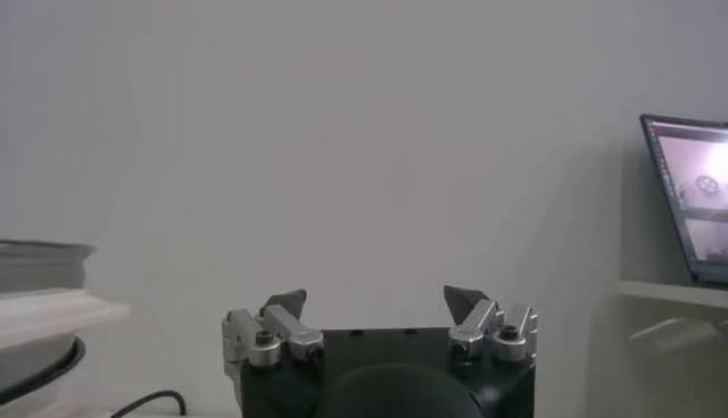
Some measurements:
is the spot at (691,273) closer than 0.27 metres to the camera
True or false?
False

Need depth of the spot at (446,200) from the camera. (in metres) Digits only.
0.554

